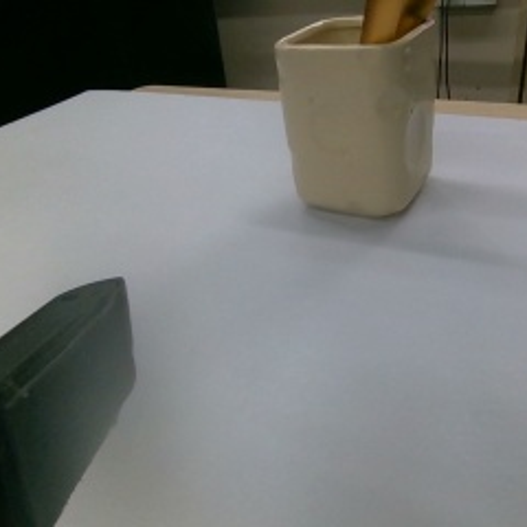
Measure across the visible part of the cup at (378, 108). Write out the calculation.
Physical size ≈ 9.5 cm
Edge pixels: (284, 108), (433, 108)
Size in the image = 433 - 284 = 149 px
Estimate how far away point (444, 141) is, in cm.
40.6
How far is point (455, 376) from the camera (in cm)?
20.5
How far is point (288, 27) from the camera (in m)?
1.615
